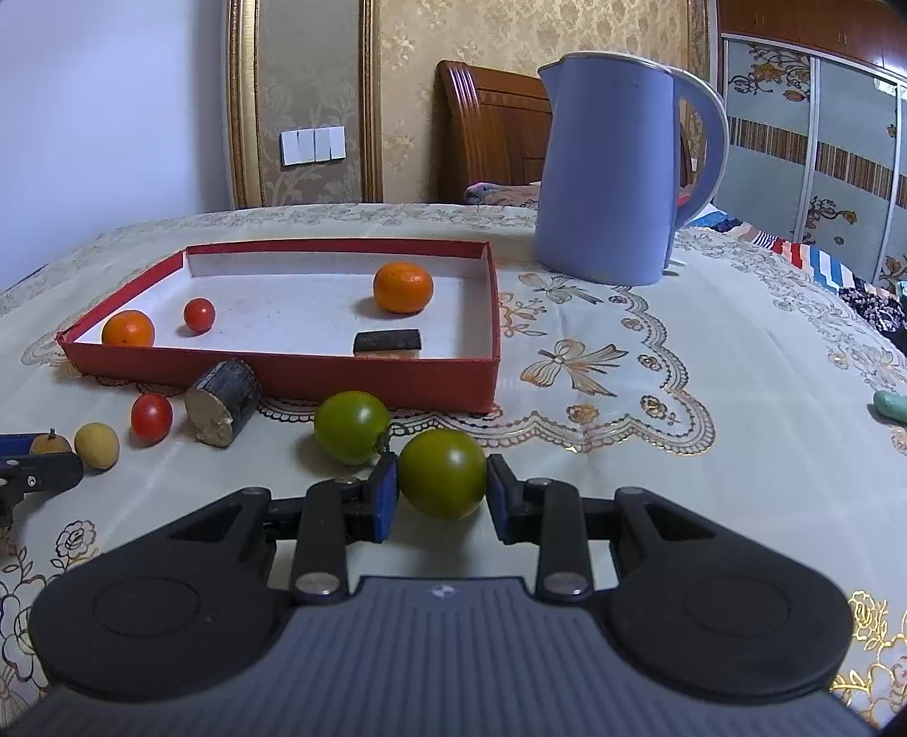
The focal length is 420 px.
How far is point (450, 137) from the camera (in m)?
1.19
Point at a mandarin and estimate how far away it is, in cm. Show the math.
Position in the image: (404, 287)
Endpoints: (373, 287), (433, 287)
Size in the image = 433 − 373 = 60 px
Real size ≈ 4.4 cm
Depth = focal length × real size ÷ size in the image = 420 × 4.4 ÷ 60 = 30.8 cm
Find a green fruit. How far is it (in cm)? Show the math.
Position in the image: (442, 471)
Endpoints: (437, 516), (447, 429)
Size in the image = √((447 − 437)² + (516 − 429)²) = 88 px
Real size ≈ 2.9 cm
Depth = focal length × real size ÷ size in the image = 420 × 2.9 ÷ 88 = 13.8 cm
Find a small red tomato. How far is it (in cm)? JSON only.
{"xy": [152, 413], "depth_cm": 18.7}
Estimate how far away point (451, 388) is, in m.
0.21
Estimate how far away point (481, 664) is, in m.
0.04
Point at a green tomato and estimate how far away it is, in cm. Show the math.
Position in the image: (351, 420)
Endpoints: (334, 457), (364, 392)
Size in the image = √((364 − 334)² + (457 − 392)²) = 72 px
Real size ≈ 3.2 cm
Depth = focal length × real size ÷ size in the image = 420 × 3.2 ÷ 72 = 18.7 cm
